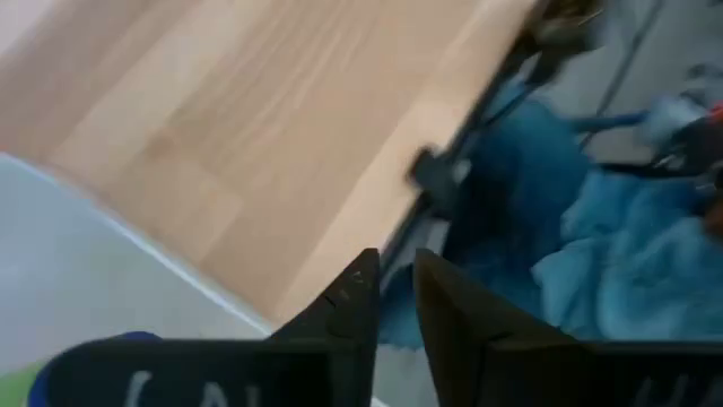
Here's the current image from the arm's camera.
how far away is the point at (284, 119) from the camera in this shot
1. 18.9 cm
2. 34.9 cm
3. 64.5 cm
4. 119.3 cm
1. 18.9 cm
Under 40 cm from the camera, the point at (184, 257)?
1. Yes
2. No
1. Yes
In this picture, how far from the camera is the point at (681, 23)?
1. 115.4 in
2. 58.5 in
1. 115.4 in
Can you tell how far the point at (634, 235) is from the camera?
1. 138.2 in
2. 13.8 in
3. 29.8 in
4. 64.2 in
3. 29.8 in
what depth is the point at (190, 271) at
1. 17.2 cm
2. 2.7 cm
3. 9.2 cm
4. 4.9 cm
1. 17.2 cm
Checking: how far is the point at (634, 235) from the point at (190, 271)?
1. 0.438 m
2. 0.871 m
2. 0.871 m
